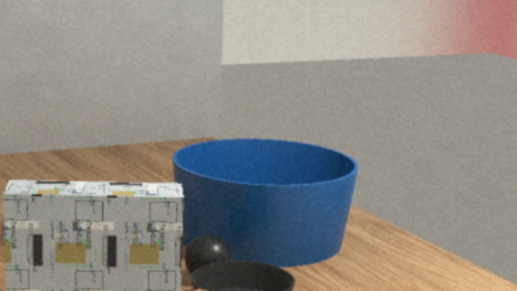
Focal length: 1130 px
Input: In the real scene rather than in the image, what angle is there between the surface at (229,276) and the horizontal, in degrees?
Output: around 76°
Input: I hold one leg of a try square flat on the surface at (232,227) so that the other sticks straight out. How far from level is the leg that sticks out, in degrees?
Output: around 8°
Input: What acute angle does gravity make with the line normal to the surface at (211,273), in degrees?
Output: around 76°
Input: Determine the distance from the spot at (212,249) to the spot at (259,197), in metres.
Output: around 0.079 m
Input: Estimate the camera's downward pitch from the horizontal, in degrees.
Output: around 14°
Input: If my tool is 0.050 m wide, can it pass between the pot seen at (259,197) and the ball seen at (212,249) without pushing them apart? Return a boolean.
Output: false
